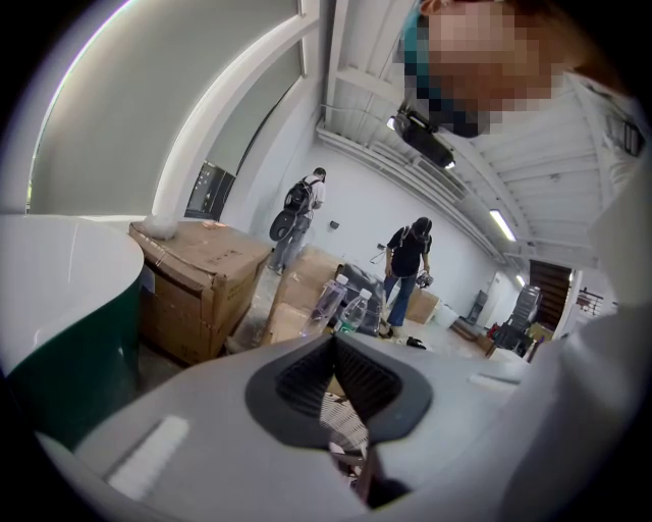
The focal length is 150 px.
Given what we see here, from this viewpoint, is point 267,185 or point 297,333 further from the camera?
point 267,185

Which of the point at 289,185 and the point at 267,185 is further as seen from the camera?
the point at 289,185

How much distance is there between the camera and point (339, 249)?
3.01 metres

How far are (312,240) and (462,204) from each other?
326.4 cm

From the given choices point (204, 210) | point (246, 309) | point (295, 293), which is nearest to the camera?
point (295, 293)

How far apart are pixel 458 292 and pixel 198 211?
546.0 cm

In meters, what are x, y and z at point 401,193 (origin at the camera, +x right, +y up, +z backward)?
(1.499, 1.397, -2.875)

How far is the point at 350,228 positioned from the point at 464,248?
3040mm

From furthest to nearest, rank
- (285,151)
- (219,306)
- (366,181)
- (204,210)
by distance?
(366,181) → (285,151) → (204,210) → (219,306)

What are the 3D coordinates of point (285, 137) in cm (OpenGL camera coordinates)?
(-52.0, 145.5, -148.8)

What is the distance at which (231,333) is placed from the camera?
0.71 metres

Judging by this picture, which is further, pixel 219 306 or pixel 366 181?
pixel 366 181

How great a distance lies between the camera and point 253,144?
1.30 metres

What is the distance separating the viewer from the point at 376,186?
2827 millimetres

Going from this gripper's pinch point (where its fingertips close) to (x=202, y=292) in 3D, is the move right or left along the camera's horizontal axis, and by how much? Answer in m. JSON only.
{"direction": "left", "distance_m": 0.364}

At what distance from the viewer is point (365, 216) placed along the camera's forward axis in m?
2.93

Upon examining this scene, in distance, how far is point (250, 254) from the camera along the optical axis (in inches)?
27.16

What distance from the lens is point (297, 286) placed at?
648 mm

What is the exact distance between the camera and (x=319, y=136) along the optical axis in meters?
2.34

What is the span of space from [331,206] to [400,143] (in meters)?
1.70

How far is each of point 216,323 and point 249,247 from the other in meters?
0.47

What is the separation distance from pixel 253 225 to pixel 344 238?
1.70 meters

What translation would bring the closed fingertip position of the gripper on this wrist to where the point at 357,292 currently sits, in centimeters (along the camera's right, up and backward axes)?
(10.3, -7.6, -50.0)

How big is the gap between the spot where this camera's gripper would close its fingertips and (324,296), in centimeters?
32.1

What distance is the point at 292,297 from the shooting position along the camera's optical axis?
621 millimetres

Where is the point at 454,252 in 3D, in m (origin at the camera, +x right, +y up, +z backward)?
(3.092, 0.195, -3.180)

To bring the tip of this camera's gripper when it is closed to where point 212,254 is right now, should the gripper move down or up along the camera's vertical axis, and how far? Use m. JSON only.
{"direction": "up", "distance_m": 0.076}
